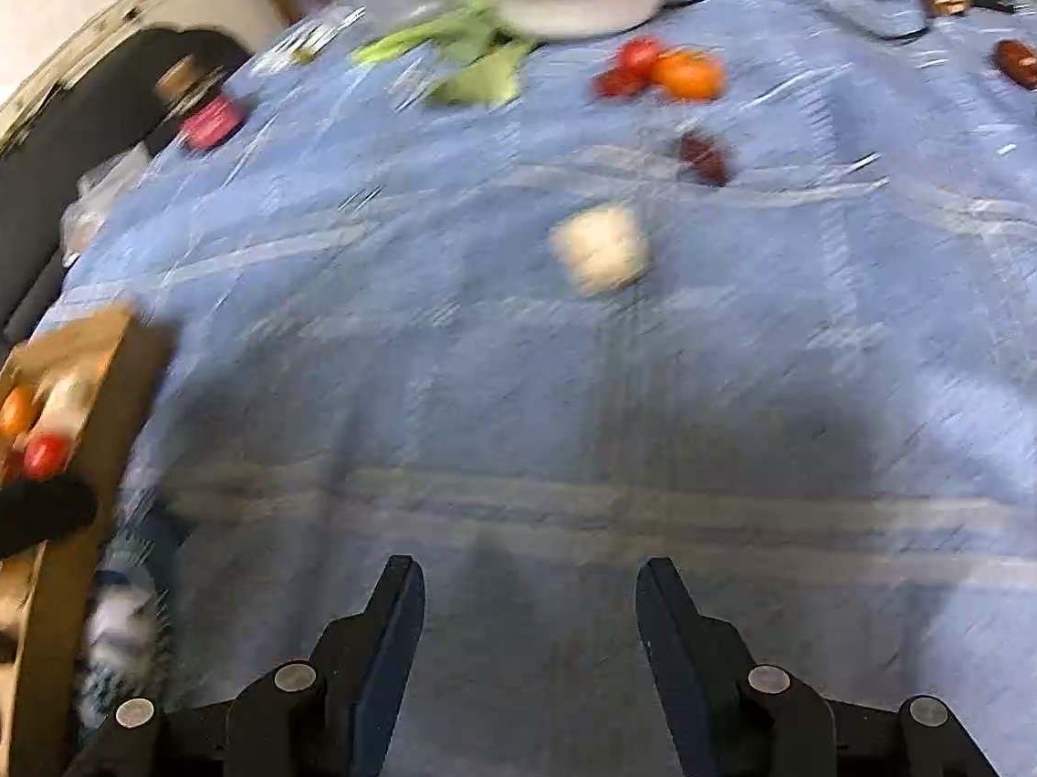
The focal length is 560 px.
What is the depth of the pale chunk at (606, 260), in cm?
20.2
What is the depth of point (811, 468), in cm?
14.8
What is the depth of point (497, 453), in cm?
18.2
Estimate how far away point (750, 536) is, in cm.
14.6
